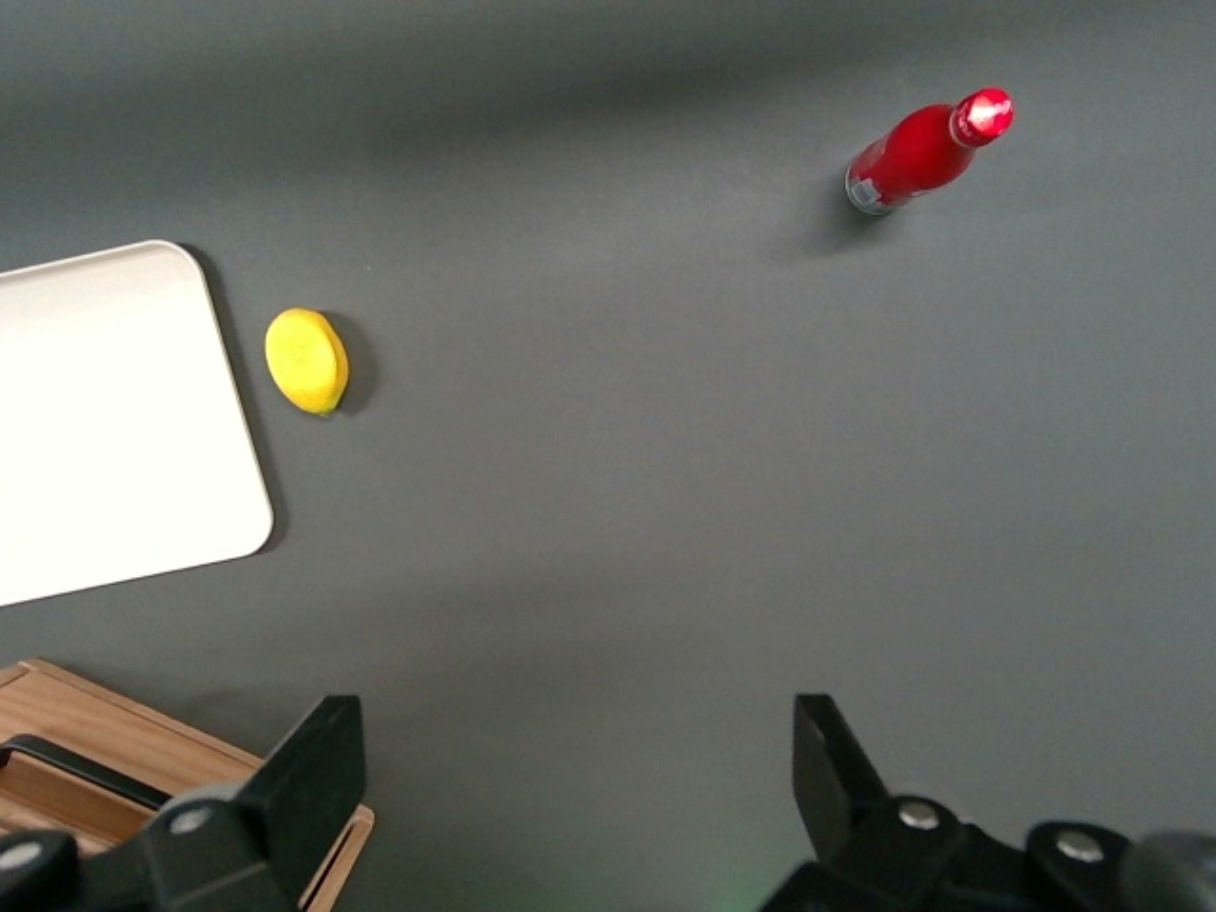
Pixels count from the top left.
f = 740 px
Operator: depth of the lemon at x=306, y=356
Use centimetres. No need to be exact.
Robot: About 57 centimetres.
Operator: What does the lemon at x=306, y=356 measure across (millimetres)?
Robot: About 59 millimetres.
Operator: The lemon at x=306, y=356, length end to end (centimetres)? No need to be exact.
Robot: About 8 centimetres.
